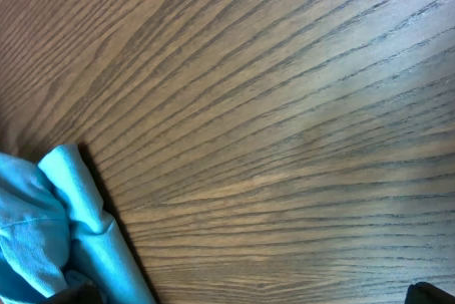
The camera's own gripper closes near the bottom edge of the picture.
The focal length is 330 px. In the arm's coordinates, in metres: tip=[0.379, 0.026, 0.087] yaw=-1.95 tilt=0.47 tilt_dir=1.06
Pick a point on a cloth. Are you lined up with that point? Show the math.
Cloth: pixel (51, 241)
Spot straight below the gripper: (335, 186)
Gap right in the picture ~ -0.200 m
Gap up in the picture ~ -0.067 m
Picture right, in the arm's axes = (cos(yaw), sin(yaw)) = (cos(-1.95), sin(-1.95)) = (-0.370, -0.929)
Picture up, in the arm's axes = (-sin(yaw), cos(yaw)) = (0.929, -0.370)
Move = gap right * picture right + gap up * picture up = -0.200 * (-0.370, -0.929) + (-0.067) * (0.929, -0.370) = (0.012, 0.211) m
Goal = tip + move = (0.379, 0.026) + (0.012, 0.211) = (0.391, 0.237) m
Length of the move = sqrt(0.012**2 + 0.211**2) = 0.211 m
Lined up (within 0.02 m)? 0.211 >= 0.02, so no
